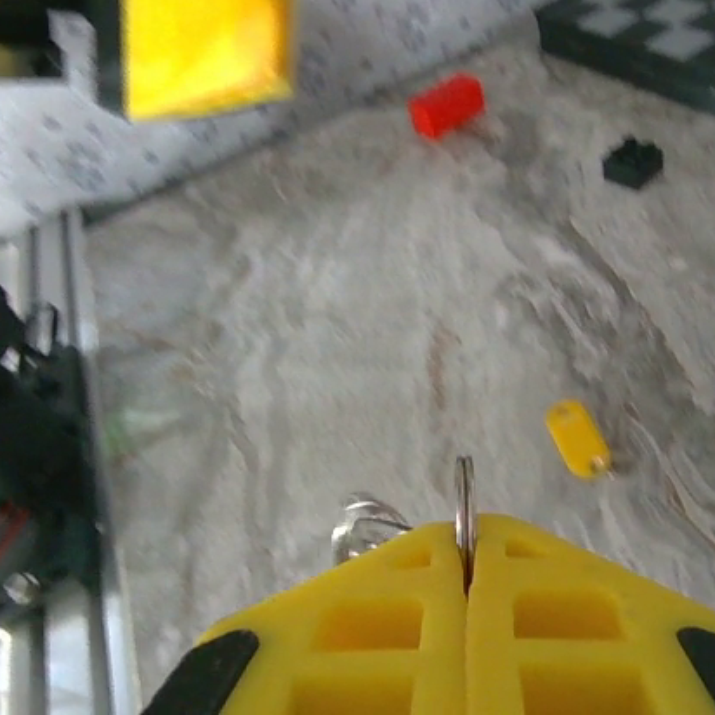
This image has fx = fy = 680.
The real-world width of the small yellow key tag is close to 2.2 cm.
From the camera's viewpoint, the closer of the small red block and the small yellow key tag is the small yellow key tag.
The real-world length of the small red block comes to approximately 6.9 cm.
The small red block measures 3.8 cm across.
